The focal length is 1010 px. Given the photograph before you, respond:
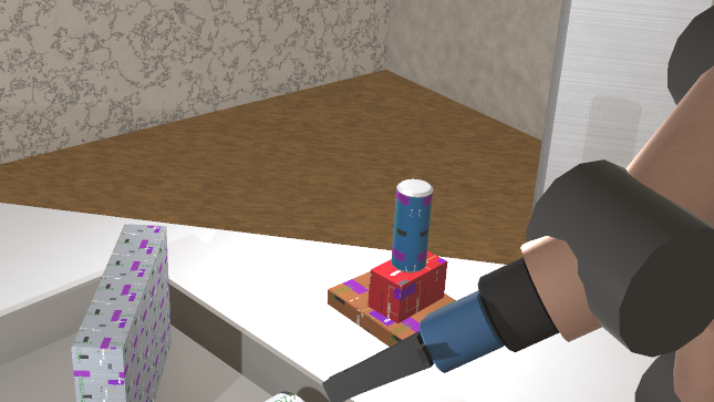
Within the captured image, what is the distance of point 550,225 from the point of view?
77.6cm

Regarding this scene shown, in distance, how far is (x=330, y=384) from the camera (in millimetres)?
824

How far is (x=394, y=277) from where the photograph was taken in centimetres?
149.8

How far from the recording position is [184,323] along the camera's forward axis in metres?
1.495

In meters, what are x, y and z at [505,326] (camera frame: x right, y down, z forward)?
(0.113, 0.095, 0.770)

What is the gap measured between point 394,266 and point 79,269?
52.5 cm

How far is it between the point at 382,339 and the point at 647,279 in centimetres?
83.4

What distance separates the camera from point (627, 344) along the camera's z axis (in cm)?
73.0

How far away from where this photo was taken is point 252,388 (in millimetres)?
1400

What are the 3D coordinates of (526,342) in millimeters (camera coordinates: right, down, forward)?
(131, 109, 781)

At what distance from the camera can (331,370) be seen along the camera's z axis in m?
1.447

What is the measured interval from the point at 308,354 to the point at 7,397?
1.353 feet

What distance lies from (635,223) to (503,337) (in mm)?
135

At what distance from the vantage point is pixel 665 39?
6.752ft

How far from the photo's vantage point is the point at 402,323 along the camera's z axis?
1.510 meters

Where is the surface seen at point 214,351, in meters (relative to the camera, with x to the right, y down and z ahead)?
(-0.204, 0.216, 1.459)
